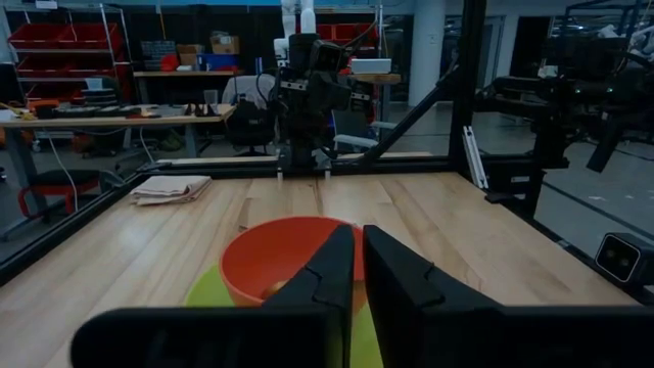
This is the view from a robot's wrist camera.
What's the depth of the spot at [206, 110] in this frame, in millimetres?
2353 mm.
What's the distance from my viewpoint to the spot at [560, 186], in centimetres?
287 cm.
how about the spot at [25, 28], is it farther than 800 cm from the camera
No.
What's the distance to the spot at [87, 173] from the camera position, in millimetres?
2783 mm.
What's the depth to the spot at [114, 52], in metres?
4.39 m.
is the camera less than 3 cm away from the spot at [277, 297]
No.
